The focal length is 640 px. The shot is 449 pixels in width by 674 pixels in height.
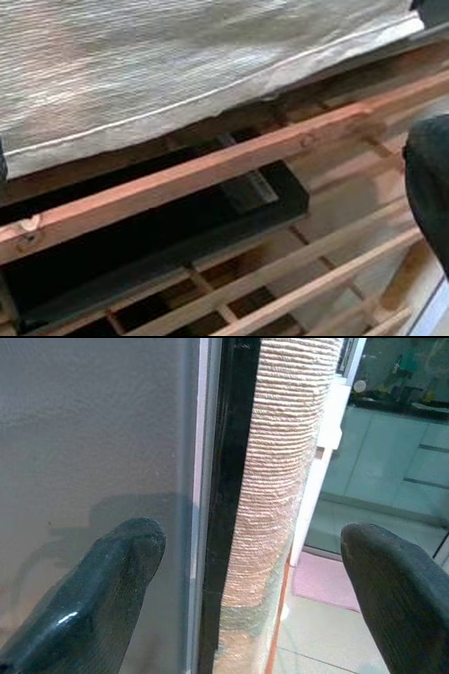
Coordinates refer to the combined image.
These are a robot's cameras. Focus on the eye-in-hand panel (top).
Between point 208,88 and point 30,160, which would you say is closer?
point 30,160

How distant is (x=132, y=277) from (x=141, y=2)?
0.26 metres

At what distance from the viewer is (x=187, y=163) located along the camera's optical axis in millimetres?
301

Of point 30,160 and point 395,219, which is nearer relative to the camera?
point 30,160

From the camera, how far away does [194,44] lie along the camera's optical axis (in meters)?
0.27

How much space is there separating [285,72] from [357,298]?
49.2cm

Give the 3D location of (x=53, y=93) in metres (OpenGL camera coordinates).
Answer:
(-0.065, 0.028, -0.230)

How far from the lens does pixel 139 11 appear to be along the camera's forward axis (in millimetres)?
236

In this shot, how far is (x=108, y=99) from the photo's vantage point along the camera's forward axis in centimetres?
24.8

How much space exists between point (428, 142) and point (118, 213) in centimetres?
20.2

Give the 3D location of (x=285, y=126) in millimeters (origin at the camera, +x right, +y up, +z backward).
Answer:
(32, 24, -348)

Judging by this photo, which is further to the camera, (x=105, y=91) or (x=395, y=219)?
(x=395, y=219)

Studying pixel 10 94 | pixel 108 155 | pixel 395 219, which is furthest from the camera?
pixel 395 219

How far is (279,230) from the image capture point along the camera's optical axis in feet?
1.79

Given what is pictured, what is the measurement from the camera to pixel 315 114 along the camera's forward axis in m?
0.36

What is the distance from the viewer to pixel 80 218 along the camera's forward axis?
26.8 cm

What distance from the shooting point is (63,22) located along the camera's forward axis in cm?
21.7

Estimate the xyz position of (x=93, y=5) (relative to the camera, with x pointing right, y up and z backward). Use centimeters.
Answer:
(-4.8, 5.9, -22.0)

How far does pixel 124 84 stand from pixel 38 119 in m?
0.04

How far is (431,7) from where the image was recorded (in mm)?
383

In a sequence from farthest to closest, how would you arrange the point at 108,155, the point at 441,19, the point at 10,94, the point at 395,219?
the point at 395,219 > the point at 441,19 > the point at 108,155 > the point at 10,94

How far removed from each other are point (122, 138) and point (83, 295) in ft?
0.67

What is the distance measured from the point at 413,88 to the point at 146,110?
201 millimetres
